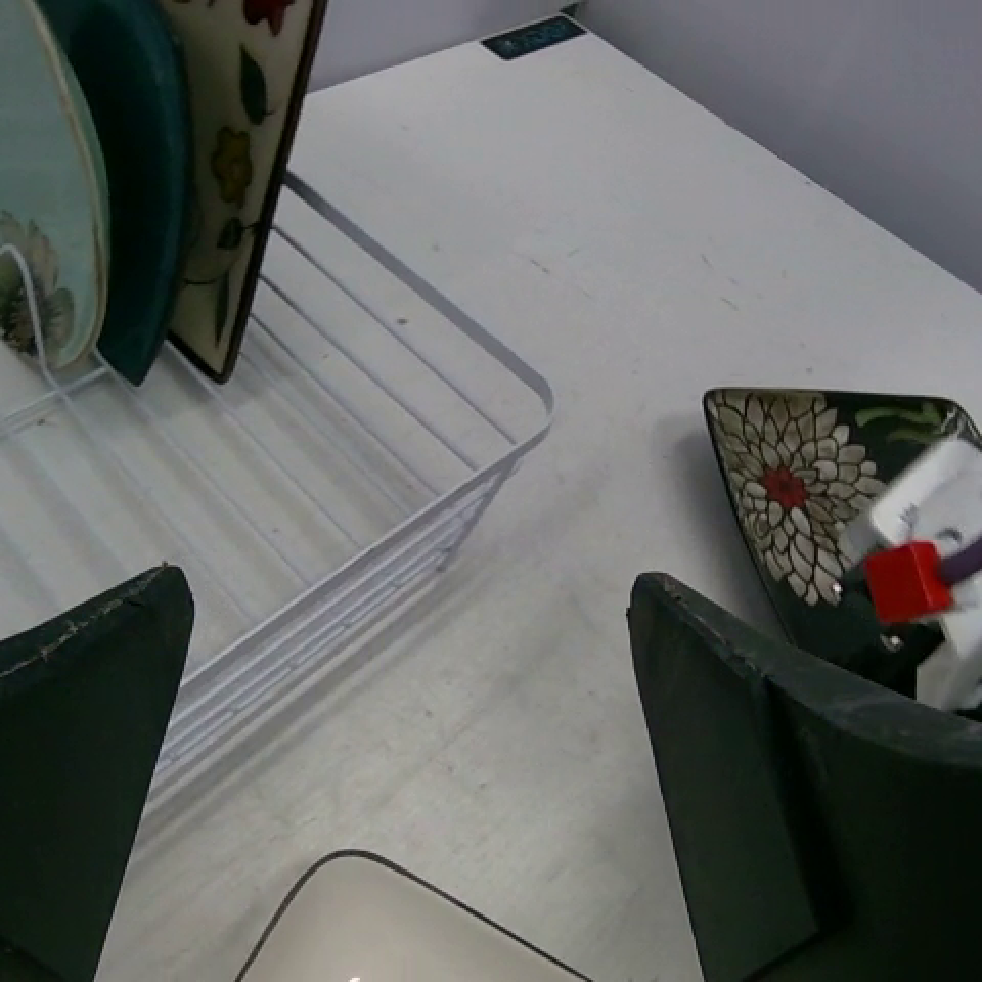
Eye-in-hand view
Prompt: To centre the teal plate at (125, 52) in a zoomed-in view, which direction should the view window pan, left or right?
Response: left

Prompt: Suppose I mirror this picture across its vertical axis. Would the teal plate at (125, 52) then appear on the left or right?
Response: right

